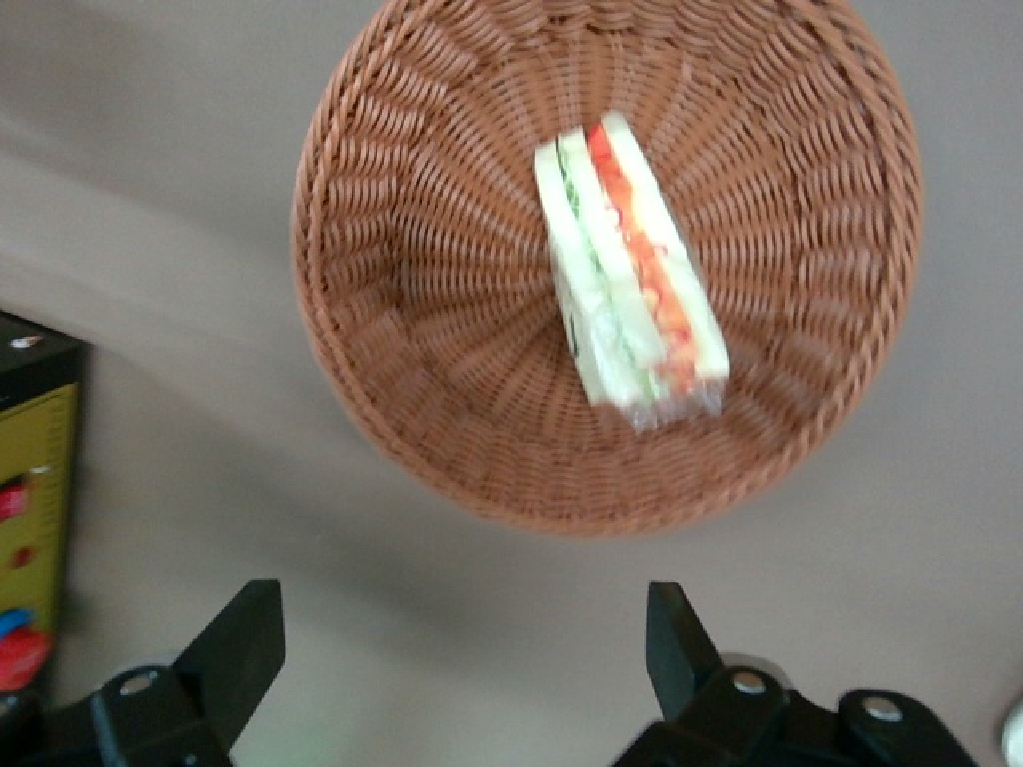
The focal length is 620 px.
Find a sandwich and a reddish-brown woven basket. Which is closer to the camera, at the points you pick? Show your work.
Sandwich: pixel (632, 272), depth ≈ 25.1 cm
Reddish-brown woven basket: pixel (402, 320), depth ≈ 35.2 cm
Comparison: 25.1 < 35.2
Closer: sandwich
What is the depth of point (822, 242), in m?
0.315
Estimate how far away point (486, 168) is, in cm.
32.1
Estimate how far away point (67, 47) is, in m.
0.336
